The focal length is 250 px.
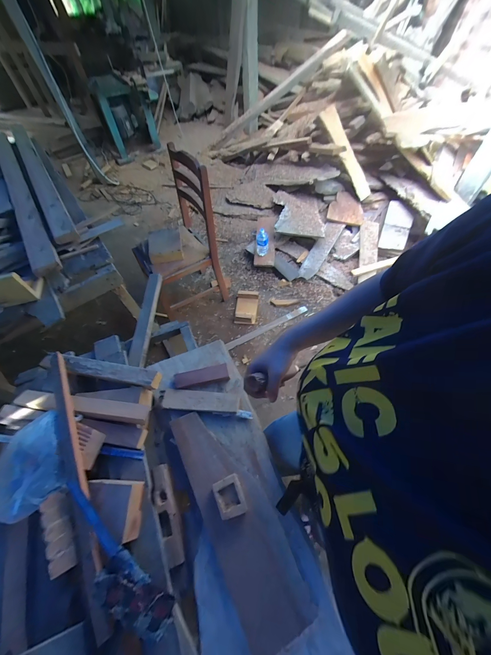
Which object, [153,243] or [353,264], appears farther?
[353,264]

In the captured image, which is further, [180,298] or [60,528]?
[180,298]

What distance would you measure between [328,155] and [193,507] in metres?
2.832

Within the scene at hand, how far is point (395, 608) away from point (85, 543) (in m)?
0.649

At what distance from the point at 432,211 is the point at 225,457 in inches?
103.95

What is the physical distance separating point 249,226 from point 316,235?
0.736 metres

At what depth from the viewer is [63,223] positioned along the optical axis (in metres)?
1.246

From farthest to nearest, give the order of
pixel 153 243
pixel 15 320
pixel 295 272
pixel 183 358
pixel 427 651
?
pixel 295 272 > pixel 153 243 > pixel 15 320 > pixel 183 358 > pixel 427 651

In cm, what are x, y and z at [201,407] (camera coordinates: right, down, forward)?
(-13.7, 24.7, 77.1)

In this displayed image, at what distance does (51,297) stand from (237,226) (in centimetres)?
195.4

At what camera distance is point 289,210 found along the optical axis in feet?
7.627

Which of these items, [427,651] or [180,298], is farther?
[180,298]

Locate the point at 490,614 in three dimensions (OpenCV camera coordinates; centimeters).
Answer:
(11.9, 14.0, 12.1)

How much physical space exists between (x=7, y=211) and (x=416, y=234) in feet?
9.885

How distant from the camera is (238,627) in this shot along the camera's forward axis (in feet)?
1.743

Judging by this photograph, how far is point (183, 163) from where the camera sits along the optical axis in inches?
52.94

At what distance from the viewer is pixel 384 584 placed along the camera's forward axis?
0.516 feet

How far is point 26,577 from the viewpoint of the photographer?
0.542 m

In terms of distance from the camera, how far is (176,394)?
0.805m

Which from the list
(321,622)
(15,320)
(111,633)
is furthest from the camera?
(15,320)

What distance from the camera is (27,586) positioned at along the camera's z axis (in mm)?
534

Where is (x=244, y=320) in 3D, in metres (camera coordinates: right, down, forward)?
(-0.009, -0.047, 1.785)

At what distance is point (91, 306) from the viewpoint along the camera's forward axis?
1.834 metres
